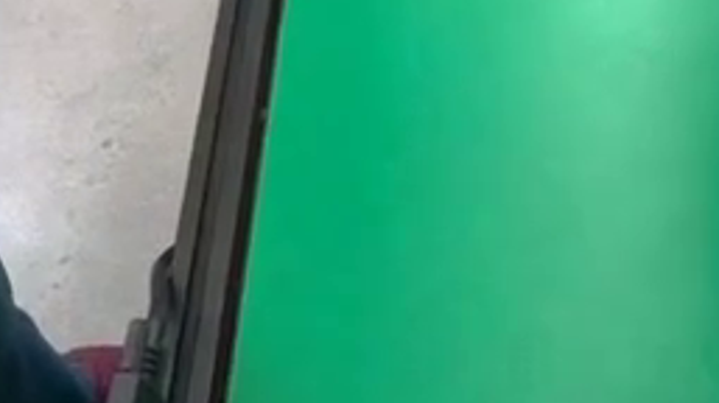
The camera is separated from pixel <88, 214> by 1256 mm.
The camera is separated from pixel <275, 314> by 299 mm.
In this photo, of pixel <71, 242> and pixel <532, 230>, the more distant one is pixel <71, 242>.
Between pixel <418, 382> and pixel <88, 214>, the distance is 1043 mm.
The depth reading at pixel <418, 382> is 284 mm.
